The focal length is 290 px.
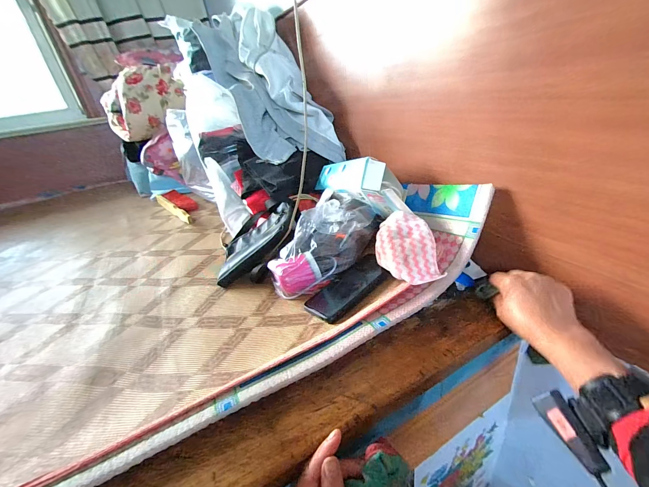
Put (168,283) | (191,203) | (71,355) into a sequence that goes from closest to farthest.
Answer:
(71,355), (168,283), (191,203)

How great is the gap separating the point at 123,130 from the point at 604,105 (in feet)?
4.68

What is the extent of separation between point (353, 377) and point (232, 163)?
2.173ft

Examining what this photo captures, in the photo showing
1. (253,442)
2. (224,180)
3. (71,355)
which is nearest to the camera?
(253,442)

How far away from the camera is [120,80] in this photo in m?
1.10

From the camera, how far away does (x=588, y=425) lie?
0.894 feet

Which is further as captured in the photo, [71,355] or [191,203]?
[191,203]

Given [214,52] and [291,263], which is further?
[214,52]

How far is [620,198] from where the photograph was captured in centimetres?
31.4

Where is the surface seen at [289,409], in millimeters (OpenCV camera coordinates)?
(-39, 185, 323)

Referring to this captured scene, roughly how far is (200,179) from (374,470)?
93.9 cm

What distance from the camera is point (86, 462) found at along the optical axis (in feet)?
0.96

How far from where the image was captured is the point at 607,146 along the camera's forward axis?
0.31 meters

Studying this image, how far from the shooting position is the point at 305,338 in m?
0.41

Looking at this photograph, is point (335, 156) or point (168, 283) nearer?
point (168, 283)

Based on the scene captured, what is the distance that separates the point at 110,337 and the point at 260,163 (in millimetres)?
483

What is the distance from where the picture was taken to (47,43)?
4.185ft

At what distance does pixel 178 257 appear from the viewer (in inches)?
28.39

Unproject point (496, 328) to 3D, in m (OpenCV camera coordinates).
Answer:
(0.236, 0.117, 0.395)

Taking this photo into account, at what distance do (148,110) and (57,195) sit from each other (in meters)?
0.49

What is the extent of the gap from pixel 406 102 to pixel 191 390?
57.1 cm

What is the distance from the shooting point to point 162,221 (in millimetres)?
955

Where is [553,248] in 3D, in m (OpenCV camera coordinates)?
(0.306, 0.006, 0.386)
